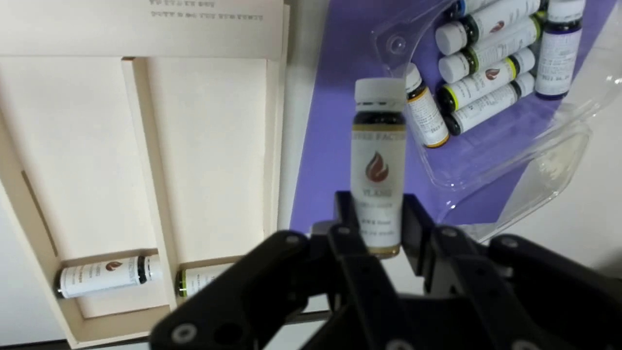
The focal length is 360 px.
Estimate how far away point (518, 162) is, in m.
0.384
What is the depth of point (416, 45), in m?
0.281
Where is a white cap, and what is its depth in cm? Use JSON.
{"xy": [452, 40], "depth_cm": 26.3}
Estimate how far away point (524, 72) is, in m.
0.298
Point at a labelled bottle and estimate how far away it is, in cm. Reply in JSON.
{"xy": [495, 102], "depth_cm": 30.3}
